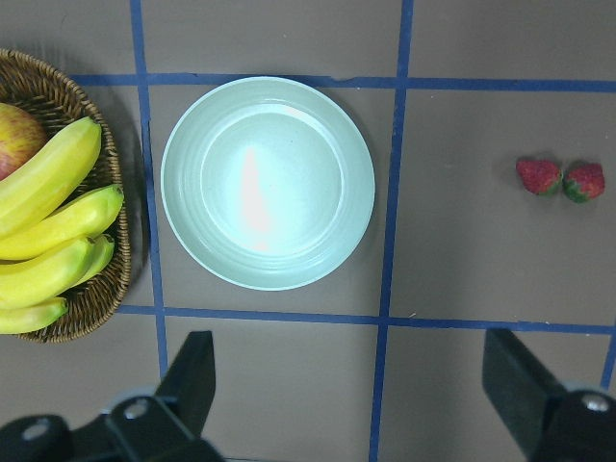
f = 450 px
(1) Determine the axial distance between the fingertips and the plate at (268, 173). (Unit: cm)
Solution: 28.0 cm.
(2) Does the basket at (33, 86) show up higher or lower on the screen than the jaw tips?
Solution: Higher.
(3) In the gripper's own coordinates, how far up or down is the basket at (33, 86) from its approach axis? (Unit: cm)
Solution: Up by 11.5 cm.
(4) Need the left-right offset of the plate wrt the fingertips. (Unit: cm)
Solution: Left by 6.3 cm.
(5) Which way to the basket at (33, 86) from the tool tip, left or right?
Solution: Left.
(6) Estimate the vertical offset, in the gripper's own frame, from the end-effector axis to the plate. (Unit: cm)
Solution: Up by 3.5 cm.
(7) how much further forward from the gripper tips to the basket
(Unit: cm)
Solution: 27.3 cm.
